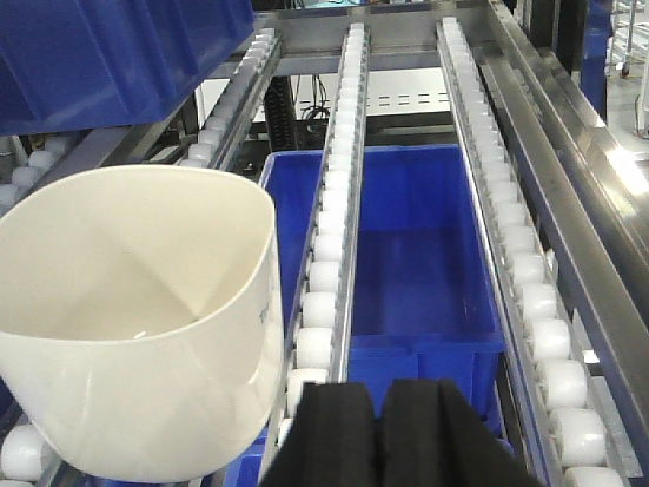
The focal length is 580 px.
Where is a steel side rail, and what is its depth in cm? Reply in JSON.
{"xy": [614, 236], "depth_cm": 41.9}
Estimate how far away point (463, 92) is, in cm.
71.6
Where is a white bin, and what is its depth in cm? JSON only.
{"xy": [130, 329], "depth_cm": 37.3}
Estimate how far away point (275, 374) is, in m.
0.320
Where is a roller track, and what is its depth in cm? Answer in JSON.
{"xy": [317, 295], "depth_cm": 41.4}
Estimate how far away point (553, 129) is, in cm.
57.6
